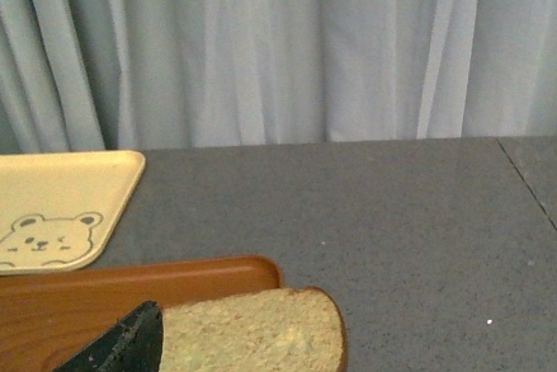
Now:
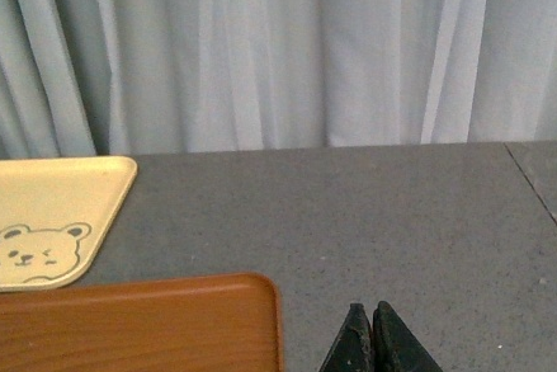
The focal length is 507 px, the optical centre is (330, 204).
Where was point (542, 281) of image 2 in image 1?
[530, 263]
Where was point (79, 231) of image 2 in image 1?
[91, 220]
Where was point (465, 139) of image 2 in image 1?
[458, 133]
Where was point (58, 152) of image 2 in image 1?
[69, 147]
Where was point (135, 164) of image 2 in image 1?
[143, 158]
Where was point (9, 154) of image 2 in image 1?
[21, 148]
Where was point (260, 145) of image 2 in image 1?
[263, 140]
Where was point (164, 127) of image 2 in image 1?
[170, 123]
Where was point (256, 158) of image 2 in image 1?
[259, 152]
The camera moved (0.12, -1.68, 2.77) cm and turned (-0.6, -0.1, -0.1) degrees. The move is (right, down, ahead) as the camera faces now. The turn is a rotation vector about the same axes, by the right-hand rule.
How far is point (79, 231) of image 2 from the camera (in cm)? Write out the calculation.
In image 1: (91, 220)
Lens distortion: small
Corrected for the turn = (91, 220) rotated by (0.6, 0.1, 0.1) degrees = (92, 214)
Shift in y = 214 - 231 = -17 px
Pixels from centre = 214 - 204 = 10 px
Depth = (focal length * move down - pixels from centre * move ahead) / shift = (507 * (-1.68) - 10 * 2.77) / (-17) = (-851.76 - 27.7) / (-17) = -879.46 / (-17) = 51.7 cm
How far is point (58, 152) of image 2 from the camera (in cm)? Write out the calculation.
In image 1: (69, 147)
Lens distortion: small
Corrected for the turn = (69, 147) rotated by (0.6, 0.1, 0.1) degrees = (70, 141)
Shift in x = 70 - 58 = 12 px
Pixels from centre = 70 - 330 = -260 px
Depth = (focal length * move right - pixels from centre * move ahead) / shift = (507 * 0.12 - (-260) * 2.77) / 12 = (60.84 - (-720.2)) / 12 = 781.04 / 12 = 65.1 cm
